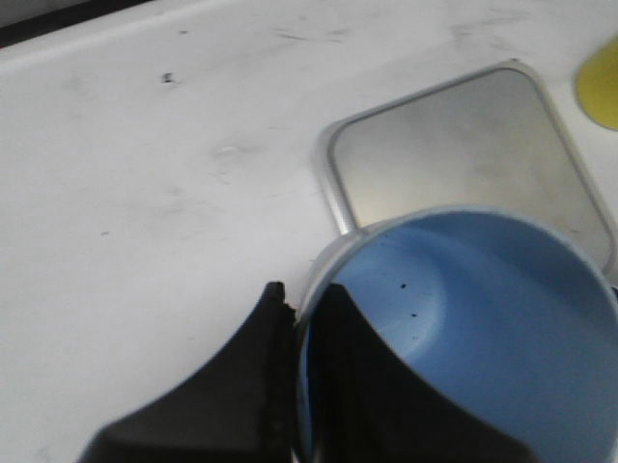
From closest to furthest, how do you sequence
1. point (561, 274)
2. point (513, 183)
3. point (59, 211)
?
point (561, 274) < point (513, 183) < point (59, 211)

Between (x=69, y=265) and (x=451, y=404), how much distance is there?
0.27 m

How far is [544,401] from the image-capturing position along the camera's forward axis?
5.36 inches

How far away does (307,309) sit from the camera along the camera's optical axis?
0.11 m

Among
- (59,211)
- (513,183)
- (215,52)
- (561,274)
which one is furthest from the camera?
(215,52)

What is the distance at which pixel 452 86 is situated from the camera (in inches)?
11.29

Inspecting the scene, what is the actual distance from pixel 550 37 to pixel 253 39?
0.699 feet

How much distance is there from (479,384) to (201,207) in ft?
0.66

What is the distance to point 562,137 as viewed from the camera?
0.928 feet

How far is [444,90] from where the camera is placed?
0.29 metres

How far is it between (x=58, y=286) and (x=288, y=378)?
256mm

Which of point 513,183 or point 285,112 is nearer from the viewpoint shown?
point 513,183

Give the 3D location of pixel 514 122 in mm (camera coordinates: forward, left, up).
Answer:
(282, -121, 52)

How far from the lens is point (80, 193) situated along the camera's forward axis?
30.0cm

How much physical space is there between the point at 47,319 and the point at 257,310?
22.9 centimetres

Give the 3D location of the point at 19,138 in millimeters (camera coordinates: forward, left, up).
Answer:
(306, 186, 46)

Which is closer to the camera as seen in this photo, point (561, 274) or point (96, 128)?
point (561, 274)

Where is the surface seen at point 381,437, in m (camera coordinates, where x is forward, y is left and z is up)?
(0.062, -0.009, -0.030)

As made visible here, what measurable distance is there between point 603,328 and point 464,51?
0.25 meters

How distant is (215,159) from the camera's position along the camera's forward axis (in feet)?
1.01

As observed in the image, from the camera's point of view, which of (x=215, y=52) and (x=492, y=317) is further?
(x=215, y=52)

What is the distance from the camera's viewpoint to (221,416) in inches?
2.53

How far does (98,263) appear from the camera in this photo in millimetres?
290
